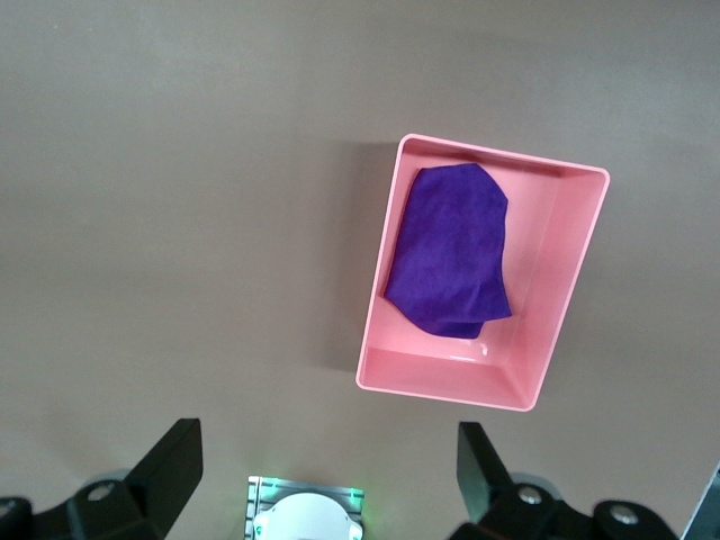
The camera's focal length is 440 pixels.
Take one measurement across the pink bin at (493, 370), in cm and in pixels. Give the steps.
Actual size ~ 25.1 cm
Opposite edges: (378, 259), (571, 295)
Size in pixels = sqrt((571 - 378)**2 + (295 - 259)**2) = 196 px
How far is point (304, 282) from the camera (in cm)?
62.4
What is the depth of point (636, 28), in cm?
52.6
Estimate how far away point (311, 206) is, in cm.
59.1
